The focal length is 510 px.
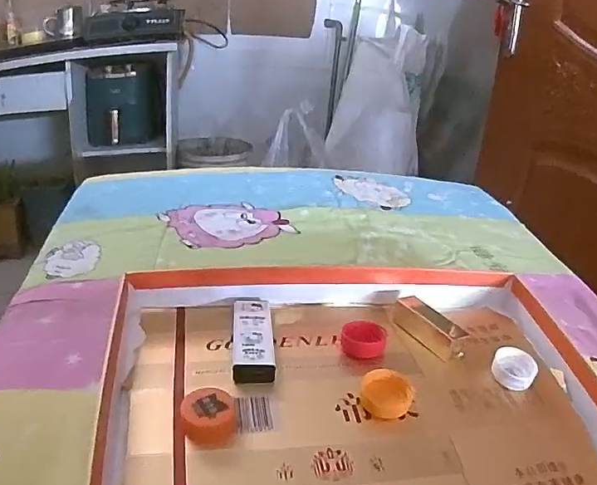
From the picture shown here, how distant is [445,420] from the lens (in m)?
0.272

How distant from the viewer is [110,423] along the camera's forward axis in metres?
0.235

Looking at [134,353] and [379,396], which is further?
[134,353]

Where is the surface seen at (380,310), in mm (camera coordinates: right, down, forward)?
(61, 49, 375)

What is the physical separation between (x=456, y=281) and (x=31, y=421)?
1.029ft

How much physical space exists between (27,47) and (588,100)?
5.013 ft

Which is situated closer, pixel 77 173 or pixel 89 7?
pixel 77 173

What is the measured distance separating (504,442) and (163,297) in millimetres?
244

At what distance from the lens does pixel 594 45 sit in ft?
2.454

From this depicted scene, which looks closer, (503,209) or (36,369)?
(36,369)

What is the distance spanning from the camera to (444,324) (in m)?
0.332

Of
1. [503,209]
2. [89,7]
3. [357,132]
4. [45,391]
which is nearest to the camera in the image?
[45,391]

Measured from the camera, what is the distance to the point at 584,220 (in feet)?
2.613

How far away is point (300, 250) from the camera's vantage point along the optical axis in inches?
18.09

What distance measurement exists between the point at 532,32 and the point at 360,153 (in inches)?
28.29

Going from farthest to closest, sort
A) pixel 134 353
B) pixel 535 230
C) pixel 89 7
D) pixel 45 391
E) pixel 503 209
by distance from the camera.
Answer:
pixel 89 7
pixel 535 230
pixel 503 209
pixel 134 353
pixel 45 391

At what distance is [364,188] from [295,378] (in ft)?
1.238

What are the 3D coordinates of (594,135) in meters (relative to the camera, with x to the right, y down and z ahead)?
(0.501, -0.217, 0.767)

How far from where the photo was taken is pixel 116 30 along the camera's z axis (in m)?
1.425

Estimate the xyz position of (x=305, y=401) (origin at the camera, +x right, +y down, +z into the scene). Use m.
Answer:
(0.004, 0.089, 0.278)

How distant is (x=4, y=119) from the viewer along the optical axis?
1720 millimetres

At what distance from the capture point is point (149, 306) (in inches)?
13.72

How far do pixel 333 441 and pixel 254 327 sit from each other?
3.80 inches
